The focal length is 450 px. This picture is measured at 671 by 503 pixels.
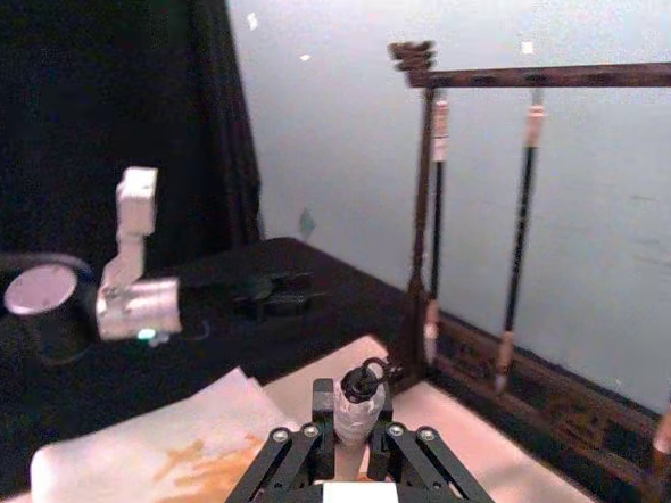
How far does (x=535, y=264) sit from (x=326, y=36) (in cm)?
49.2

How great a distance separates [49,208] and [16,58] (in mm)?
262

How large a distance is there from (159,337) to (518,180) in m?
0.449

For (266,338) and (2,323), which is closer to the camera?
(266,338)

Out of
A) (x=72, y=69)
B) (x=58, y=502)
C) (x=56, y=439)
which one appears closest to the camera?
(x=58, y=502)

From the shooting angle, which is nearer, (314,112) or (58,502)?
(58,502)

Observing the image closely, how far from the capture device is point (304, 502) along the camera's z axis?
9.7cm

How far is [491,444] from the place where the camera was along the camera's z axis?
442mm

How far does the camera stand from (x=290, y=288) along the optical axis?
498mm

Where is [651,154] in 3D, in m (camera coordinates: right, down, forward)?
(0.294, -0.091, 0.416)

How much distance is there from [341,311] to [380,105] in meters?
0.323

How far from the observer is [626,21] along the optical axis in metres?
0.403

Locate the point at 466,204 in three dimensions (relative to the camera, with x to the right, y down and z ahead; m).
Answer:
(0.177, -0.064, 0.605)

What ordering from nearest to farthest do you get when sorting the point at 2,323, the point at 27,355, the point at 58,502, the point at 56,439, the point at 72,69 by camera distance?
the point at 58,502 < the point at 56,439 < the point at 27,355 < the point at 2,323 < the point at 72,69

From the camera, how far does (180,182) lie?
100.3cm

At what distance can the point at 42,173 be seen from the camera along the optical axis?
81.1 cm

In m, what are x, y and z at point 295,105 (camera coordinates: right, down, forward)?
(-0.079, -0.285, 0.871)

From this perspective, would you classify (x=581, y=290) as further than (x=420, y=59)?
Yes

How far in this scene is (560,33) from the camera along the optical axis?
450 mm

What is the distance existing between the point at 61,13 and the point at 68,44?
2.04 inches

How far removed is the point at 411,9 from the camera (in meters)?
0.588

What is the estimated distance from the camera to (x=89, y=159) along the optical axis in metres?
0.861

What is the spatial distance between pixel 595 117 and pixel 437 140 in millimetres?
184
